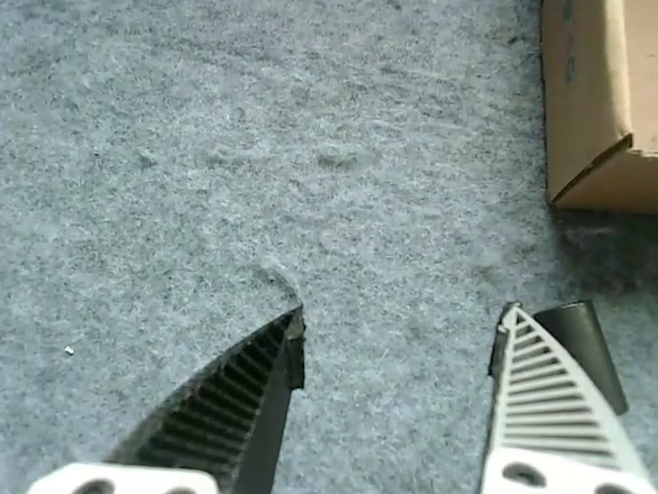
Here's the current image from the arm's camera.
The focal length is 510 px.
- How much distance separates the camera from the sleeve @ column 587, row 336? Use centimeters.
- 15.2 centimetres
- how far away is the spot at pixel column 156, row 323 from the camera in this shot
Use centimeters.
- 17.5 centimetres
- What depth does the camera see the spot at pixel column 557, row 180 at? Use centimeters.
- 17.2 centimetres
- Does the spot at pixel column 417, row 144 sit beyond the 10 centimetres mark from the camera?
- Yes
